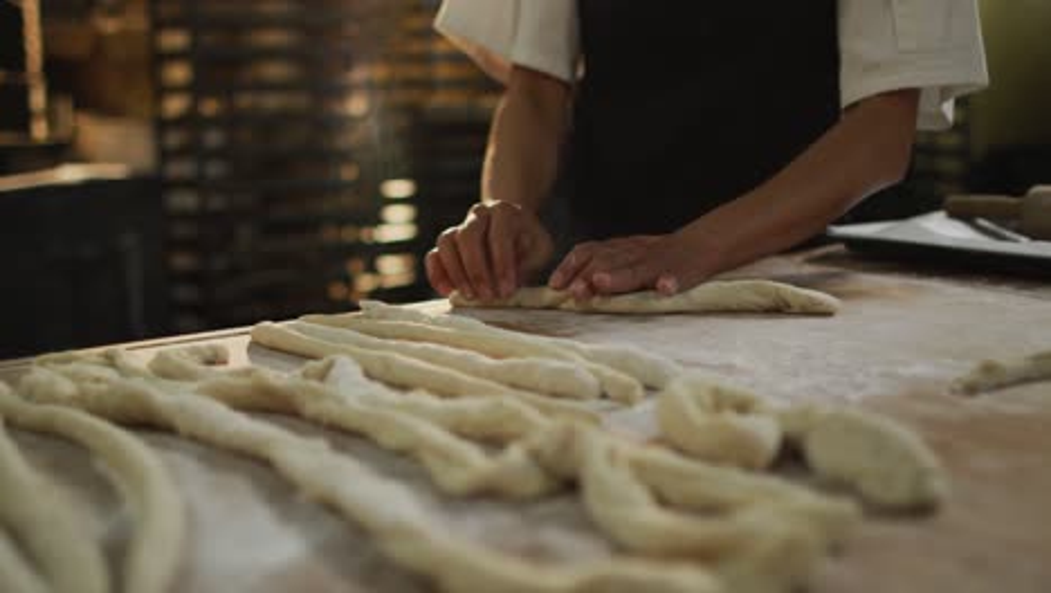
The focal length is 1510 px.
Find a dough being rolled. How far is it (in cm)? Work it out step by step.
Location: (679, 304)
Opposite edges: (450, 299), (836, 299)
Size in the image = 836 - 450 = 386 px
True size ~ 38.0 cm
Distance from the camera = focal length * true size / size in the image = 1510 * 38.0 / 386 = 148.7 cm
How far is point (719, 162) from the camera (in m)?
1.89
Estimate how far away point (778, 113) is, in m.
1.86
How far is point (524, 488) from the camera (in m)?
1.03
